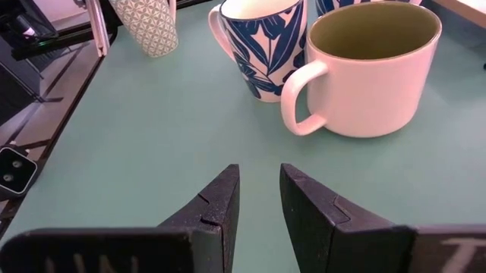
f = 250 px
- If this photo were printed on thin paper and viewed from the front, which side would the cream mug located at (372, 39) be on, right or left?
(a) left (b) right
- (b) right
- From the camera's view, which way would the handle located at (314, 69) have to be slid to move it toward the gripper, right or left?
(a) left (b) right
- (a) left
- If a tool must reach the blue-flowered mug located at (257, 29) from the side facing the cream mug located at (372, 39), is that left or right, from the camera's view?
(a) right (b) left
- (a) right
